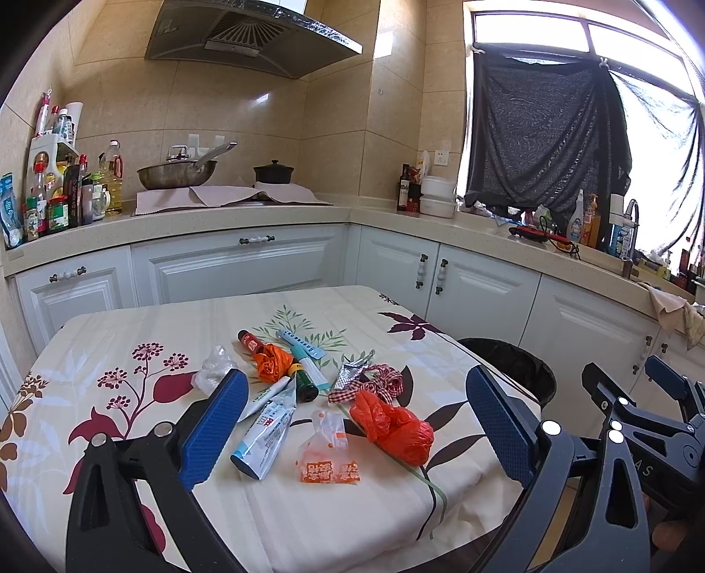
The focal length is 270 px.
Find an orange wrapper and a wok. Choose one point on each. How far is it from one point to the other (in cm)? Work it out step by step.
Orange wrapper: at (272, 361), depth ≈ 31.2 cm
Wok: at (179, 172), depth ≈ 67.2 cm
Gap in the image plane ≈ 67.2 cm
Depth gap = 67.2 - 31.2 = 36.0 cm
Total distance = sqrt(gap in the image plane^2 + depth gap^2) = sqrt(67.2^2 + 36.0^2) = 76.2 cm
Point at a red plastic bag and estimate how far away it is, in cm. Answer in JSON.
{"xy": [405, 436], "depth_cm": 21.9}
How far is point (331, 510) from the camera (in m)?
0.171
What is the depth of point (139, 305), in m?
0.564
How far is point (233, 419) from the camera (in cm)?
9.3
